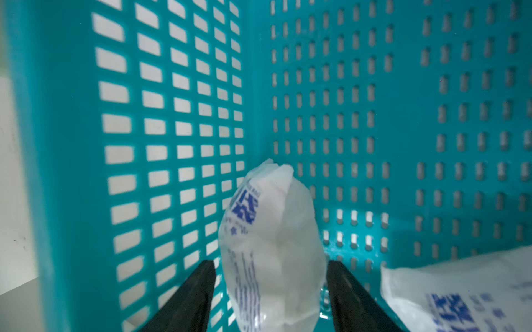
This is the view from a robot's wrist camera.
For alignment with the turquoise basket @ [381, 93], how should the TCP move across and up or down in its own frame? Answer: Right 6.9 centimetres and up 7.3 centimetres.
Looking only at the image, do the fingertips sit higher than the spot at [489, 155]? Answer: No.
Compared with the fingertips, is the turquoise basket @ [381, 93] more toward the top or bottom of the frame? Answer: Top.
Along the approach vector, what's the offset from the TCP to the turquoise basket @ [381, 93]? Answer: ~5.9 centimetres.
